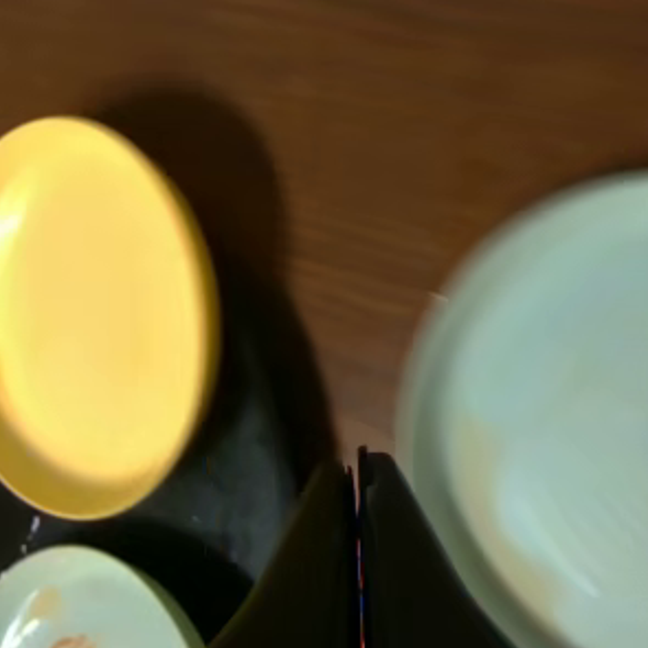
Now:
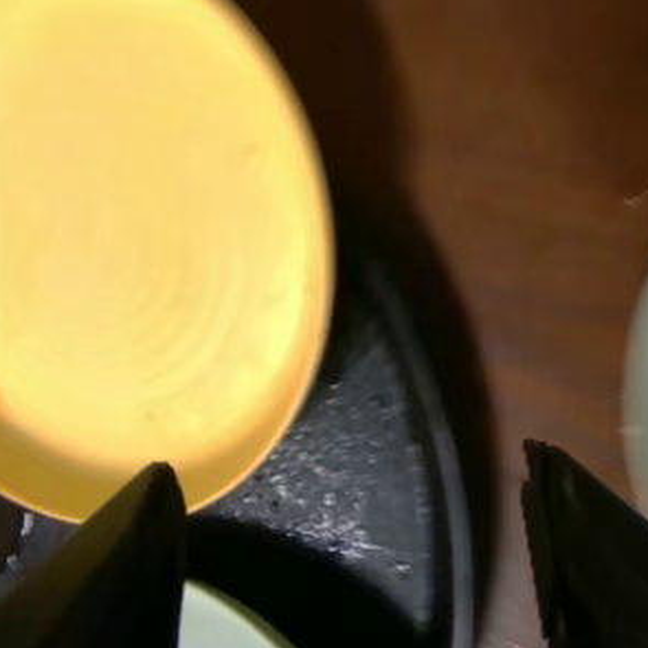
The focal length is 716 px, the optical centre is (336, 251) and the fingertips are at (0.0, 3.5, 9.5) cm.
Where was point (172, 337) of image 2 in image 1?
[129, 389]
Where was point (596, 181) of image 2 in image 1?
[410, 284]
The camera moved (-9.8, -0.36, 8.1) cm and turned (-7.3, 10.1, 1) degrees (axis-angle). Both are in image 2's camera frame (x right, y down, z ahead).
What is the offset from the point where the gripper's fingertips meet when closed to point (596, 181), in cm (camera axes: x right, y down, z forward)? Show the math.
Match in image 1: (410, 284)
Lens distortion: small
With the camera's turn undone = (410, 284) rotated by (7.3, -10.1, -1) degrees = (283, 192)
Disparity in x = 283 - 596 = -313 px
Pixels from centre = 283 - 336 = -53 px
Depth = (focal length * move right - pixels from centre * move ahead) / disparity = (716 * (-9.8) - (-53) * 8.1) / (-313) = (-7016.8 - (-429.3)) / (-313) = -6587.5 / (-313) = 21.0 cm
Right of the camera = (x - centre x) * depth / focal length = (596 - 336) * 21.0 / 716 = 7.6 cm
Down from the camera = (y - centre y) * depth / focal length = (181 - 251) * 21.0 / 716 = -2.1 cm
From the fingertips = (right, down, depth) - fingertips = (7.6, -2.1, 21.0) - (0.0, 3.5, 9.5) = (7.6, -5.6, 11.5) cm
Between the fingers? no
